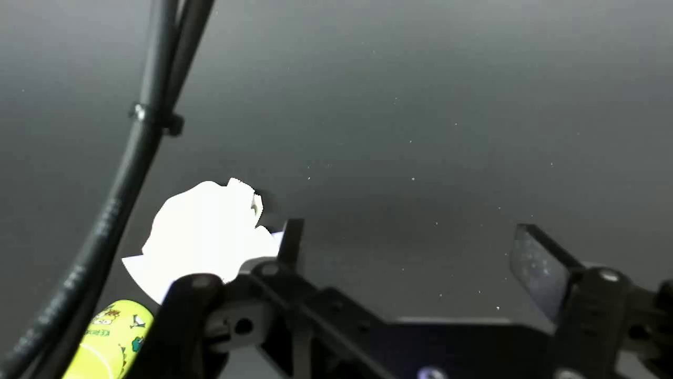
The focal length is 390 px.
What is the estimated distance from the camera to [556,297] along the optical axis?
5.12 inches

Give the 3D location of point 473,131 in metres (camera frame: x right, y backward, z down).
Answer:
(0.145, -0.417, -0.065)

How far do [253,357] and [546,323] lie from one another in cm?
39.4

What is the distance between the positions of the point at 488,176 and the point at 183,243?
39.1cm

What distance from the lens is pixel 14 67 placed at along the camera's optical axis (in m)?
0.480

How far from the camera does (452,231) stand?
0.453 m

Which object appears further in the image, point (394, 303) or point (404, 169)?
point (394, 303)

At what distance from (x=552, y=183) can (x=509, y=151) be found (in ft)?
0.195

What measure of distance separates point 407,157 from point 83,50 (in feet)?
1.321

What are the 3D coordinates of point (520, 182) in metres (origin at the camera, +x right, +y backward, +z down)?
(0.199, -0.425, -0.009)

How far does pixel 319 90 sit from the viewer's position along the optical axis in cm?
43.0

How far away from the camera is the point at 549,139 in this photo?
40.7 centimetres

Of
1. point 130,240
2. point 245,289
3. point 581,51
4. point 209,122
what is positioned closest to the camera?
point 245,289

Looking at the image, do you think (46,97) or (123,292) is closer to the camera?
(46,97)

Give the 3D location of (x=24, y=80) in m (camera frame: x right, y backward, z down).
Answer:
(-0.394, -0.483, -0.138)

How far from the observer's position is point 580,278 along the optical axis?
0.120m

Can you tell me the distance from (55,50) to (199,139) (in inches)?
7.93

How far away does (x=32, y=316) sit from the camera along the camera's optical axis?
1.978 ft

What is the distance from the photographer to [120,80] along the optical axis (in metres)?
0.463

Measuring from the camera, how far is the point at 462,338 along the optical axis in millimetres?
91

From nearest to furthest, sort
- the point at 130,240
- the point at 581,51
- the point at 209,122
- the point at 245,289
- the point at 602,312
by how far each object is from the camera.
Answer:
the point at 602,312 → the point at 245,289 → the point at 581,51 → the point at 209,122 → the point at 130,240

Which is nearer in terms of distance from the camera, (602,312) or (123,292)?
(602,312)

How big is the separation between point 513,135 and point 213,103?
1.110ft
